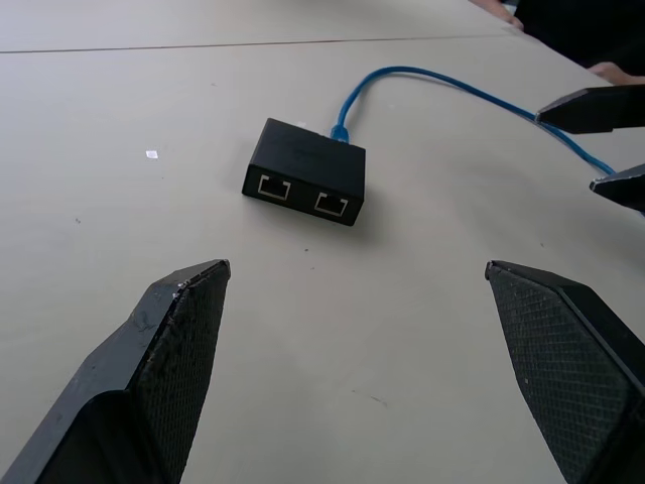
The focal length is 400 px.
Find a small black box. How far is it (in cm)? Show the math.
Pixel: (300, 170)
Endpoints: (253, 155), (364, 190)
Span in pixels = √((364 - 253)² + (190 - 155)²) = 116 px
True span ≈ 5.5 cm
Distance = focal length · true span / span in pixels = 400 · 5.5 / 116 = 19.0 cm
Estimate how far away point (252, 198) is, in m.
0.187
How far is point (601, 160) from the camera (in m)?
0.346
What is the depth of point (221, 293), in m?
0.094
